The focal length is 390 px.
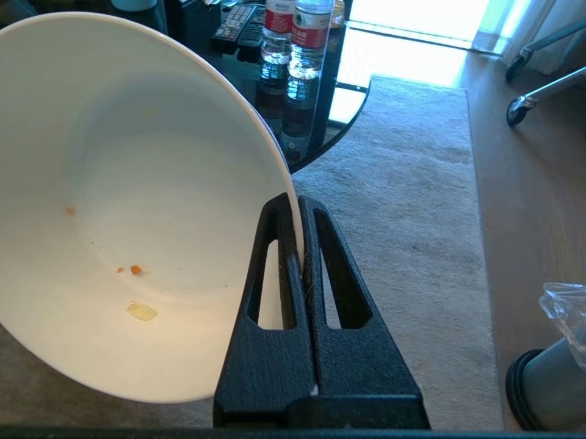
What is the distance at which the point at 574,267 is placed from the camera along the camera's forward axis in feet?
3.639

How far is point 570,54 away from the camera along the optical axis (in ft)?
5.876

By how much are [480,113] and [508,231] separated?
0.633 meters

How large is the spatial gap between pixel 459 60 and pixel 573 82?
61.2cm

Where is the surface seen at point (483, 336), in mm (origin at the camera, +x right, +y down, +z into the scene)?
(428, 266, 923)

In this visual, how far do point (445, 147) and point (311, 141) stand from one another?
3.109 feet

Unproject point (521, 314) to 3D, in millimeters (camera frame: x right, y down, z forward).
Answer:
(547, 228, 986)

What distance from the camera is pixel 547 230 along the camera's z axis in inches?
47.16

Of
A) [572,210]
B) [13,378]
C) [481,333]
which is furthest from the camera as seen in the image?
[572,210]

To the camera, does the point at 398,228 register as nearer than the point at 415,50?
Yes

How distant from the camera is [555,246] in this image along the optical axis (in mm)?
1159

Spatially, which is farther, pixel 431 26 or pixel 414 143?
pixel 431 26

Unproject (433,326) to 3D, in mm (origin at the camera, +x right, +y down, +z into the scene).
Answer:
(317, 244, 924)

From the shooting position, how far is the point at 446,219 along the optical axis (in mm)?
1171

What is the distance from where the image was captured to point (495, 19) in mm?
1883

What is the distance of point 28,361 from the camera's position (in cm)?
75.7

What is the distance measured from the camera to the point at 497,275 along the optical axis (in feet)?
3.469

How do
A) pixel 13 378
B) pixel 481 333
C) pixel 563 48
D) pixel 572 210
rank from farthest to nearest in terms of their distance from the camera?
1. pixel 563 48
2. pixel 572 210
3. pixel 481 333
4. pixel 13 378

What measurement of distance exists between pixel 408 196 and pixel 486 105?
0.725 meters

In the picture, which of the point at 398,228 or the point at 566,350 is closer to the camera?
the point at 566,350

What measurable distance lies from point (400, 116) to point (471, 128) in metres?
0.266

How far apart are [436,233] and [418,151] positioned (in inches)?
14.67

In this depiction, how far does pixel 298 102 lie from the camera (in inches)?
27.87
